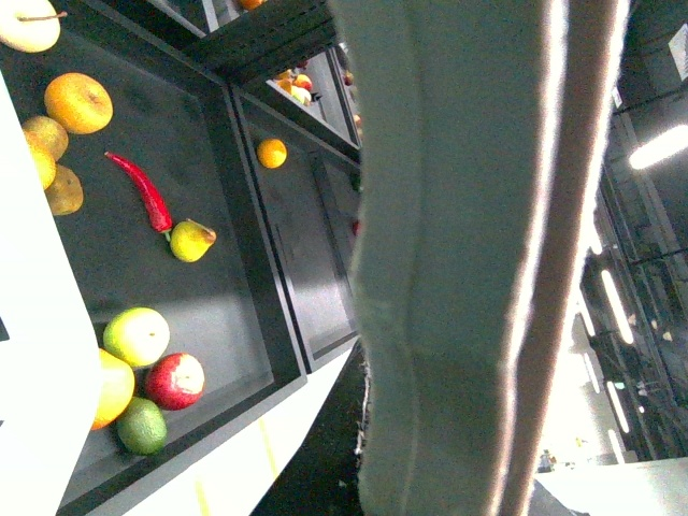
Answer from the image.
Q1. From where this photo was taken, how far away is point 259,327?
A1. 91.1cm

Q2. In terms of depth, which comes first from the camera: point 173,73 or point 469,369?
A2. point 469,369

Q3. How far off is point 315,440 from point 122,338?
A3. 54.9cm

Q4. Please report the distance between the lens and point 122,338.
A4. 54.4cm

